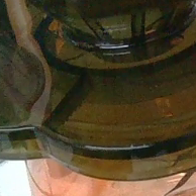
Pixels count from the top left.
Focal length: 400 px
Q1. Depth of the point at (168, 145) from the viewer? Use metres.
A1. roughly 0.066 metres

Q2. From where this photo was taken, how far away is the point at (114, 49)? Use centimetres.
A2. roughly 9.0 centimetres

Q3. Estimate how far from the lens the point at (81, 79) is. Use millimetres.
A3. roughly 86 millimetres

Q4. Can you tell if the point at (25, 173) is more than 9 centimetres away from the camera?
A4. yes

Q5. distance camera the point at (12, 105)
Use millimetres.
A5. roughly 86 millimetres

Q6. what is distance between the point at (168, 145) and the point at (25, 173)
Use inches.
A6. roughly 5.9 inches

